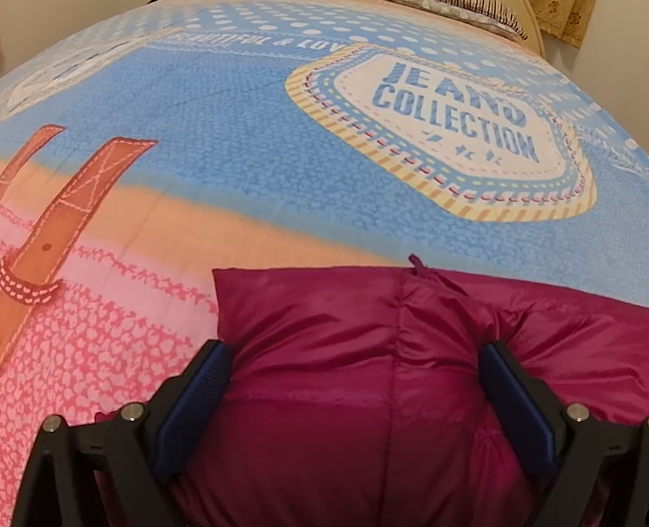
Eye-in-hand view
Is the magenta quilted puffer jacket seen at x=360, y=369 more in the foreground than the point at x=409, y=484? (yes/no)
Answer:
no
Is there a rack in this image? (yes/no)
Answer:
no
